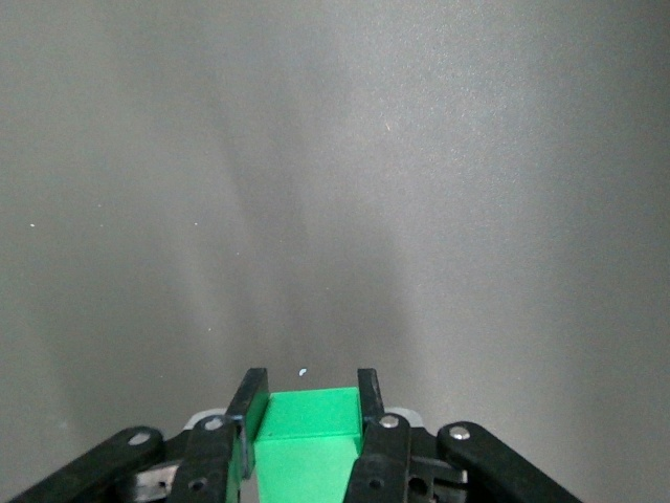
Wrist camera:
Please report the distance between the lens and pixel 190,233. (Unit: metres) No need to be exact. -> 0.28
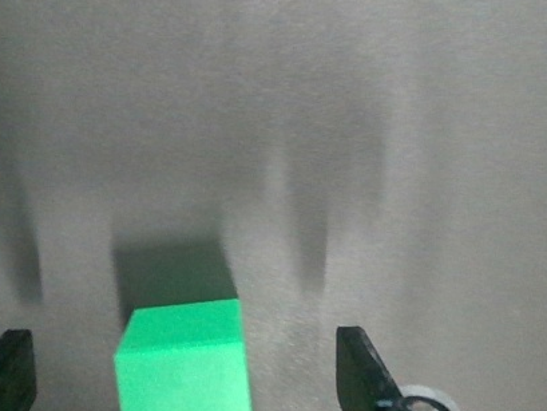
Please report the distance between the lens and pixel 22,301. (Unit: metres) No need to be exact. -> 0.16
